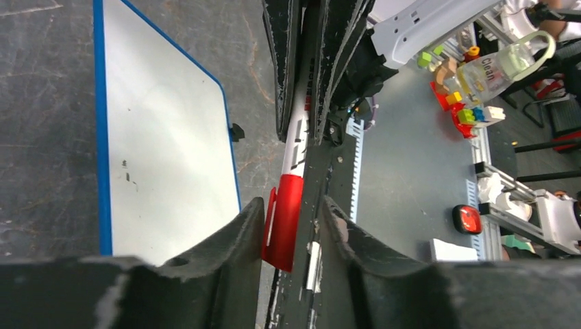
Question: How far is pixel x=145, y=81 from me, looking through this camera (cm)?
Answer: 26.7

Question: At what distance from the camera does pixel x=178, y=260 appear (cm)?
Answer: 7.3

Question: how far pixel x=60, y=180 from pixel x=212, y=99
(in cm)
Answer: 19.4

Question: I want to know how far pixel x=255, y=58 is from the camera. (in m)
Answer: 0.512

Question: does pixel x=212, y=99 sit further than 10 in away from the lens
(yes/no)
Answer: Yes

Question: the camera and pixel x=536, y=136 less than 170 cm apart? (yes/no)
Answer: No

